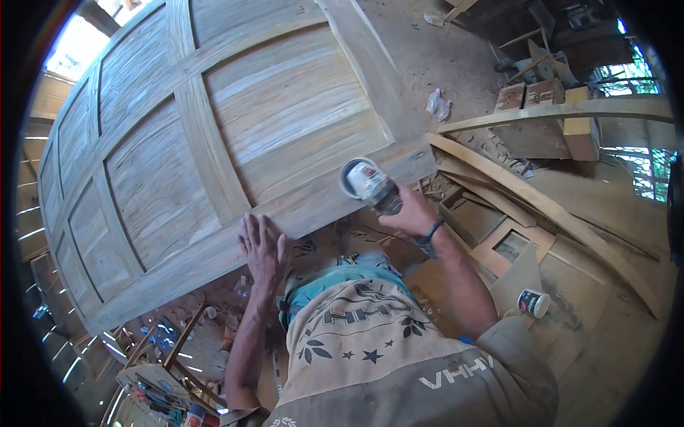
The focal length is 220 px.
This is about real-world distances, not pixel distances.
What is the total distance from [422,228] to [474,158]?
1.124 m

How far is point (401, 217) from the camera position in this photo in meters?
0.415

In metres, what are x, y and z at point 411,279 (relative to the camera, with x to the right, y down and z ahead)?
(0.448, 0.516, 1.540)

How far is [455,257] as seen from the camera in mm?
365

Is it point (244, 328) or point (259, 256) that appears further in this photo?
point (259, 256)

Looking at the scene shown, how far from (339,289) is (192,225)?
40.7 centimetres

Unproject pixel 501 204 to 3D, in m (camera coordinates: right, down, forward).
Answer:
(1.118, -0.044, 1.358)

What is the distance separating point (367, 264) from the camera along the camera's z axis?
1.954 ft

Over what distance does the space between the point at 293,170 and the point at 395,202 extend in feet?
0.825

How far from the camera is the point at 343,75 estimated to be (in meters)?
0.484

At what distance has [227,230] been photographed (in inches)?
18.46

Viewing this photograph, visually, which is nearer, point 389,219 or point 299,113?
point 389,219

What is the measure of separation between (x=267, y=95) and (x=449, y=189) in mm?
1537

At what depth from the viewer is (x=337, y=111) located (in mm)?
498

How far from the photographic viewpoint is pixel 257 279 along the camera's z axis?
0.435m

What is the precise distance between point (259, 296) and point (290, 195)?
23.8cm

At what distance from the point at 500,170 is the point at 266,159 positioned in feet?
3.919

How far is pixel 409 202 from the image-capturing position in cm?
41.5

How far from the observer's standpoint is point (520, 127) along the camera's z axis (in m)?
1.286

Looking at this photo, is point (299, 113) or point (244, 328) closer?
point (244, 328)

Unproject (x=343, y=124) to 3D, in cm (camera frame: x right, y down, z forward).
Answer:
(-2.1, -21.0, 50.8)
